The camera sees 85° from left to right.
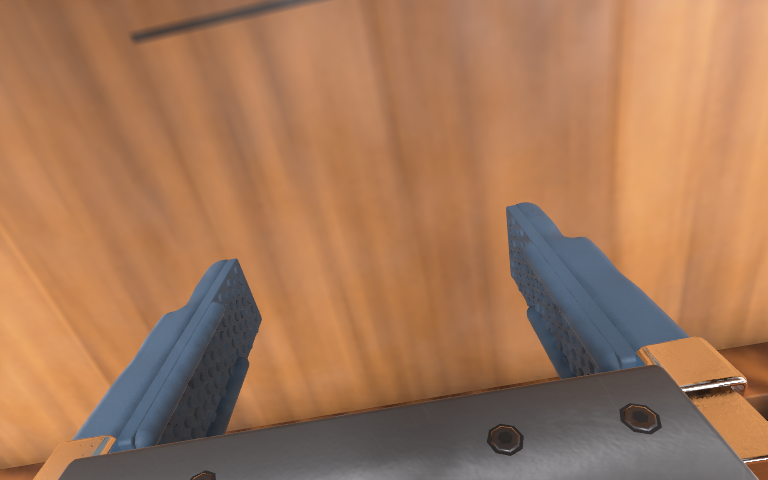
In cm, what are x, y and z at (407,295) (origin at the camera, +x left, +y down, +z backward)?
(-1.8, 4.3, -32.7)

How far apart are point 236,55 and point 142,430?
0.728ft

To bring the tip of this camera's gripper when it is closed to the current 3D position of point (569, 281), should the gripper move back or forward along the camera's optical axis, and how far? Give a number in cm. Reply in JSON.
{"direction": "back", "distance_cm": 5.3}

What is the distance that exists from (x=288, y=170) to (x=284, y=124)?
0.098ft

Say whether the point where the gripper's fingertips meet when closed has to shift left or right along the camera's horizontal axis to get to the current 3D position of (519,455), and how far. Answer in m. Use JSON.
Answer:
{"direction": "right", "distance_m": 0.020}

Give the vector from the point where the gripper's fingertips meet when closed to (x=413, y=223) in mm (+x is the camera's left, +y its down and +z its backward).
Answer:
(-24, -21, -146)

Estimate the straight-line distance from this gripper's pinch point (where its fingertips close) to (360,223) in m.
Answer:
0.147

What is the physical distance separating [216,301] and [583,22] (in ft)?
0.820

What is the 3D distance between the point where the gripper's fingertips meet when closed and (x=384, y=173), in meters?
0.140

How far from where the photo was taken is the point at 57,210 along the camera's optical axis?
0.944ft

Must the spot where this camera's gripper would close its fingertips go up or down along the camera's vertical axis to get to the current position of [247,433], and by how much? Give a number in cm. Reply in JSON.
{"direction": "down", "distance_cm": 2.1}

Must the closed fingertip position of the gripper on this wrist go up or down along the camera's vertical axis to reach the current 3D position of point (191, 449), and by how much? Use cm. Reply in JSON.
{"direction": "down", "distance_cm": 2.3}

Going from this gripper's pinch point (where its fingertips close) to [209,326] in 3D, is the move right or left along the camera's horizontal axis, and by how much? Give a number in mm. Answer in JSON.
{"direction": "left", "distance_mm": 46}

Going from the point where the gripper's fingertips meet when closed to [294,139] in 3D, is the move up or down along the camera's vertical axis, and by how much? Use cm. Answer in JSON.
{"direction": "up", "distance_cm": 7.4}

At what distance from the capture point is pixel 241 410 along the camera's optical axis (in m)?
0.377

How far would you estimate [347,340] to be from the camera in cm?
34.5

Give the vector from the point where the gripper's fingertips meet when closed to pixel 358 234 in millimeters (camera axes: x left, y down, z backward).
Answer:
(16, -13, -149)

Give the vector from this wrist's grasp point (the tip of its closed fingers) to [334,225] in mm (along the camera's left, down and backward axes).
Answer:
(32, -20, -145)

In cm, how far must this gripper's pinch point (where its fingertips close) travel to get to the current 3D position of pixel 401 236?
15.2

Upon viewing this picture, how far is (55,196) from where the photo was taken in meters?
0.283
